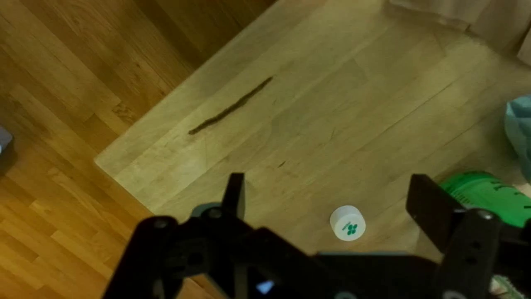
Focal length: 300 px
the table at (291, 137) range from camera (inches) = 10
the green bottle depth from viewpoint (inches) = 9
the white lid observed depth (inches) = 11
